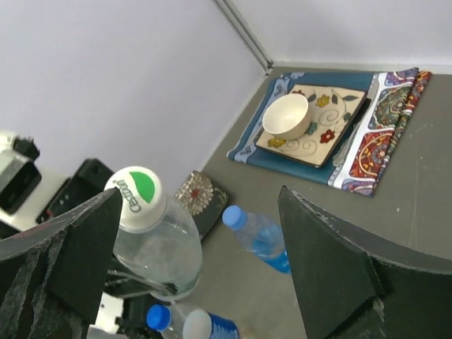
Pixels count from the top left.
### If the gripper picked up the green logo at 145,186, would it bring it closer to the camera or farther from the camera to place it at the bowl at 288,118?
farther

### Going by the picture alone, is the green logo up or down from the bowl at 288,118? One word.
down

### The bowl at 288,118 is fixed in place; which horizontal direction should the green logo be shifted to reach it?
right

